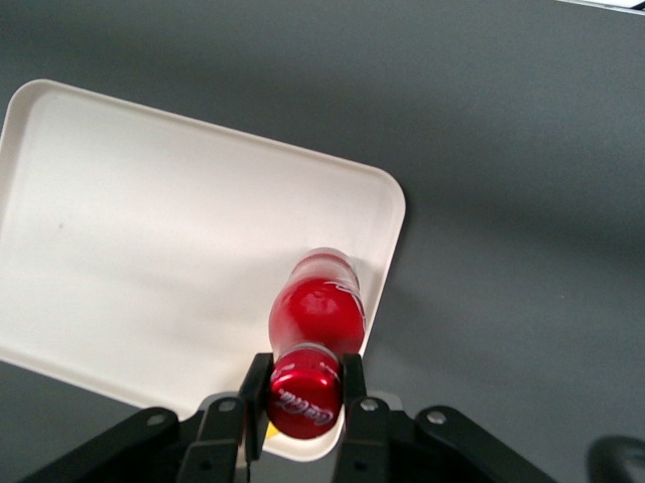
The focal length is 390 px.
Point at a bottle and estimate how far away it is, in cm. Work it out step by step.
Position in the image: (316, 319)
Edge pixels: (272, 342), (360, 344)
Size in pixels = sqrt((360 - 272)^2 + (344 - 342)^2) = 88 px
Actual size: about 4.1 cm
Distance from the camera = focal length * actual size / size in pixels = 390 * 4.1 / 88 = 18.2 cm
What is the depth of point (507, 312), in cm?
33.2
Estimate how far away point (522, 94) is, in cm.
32.7
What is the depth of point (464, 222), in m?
0.333
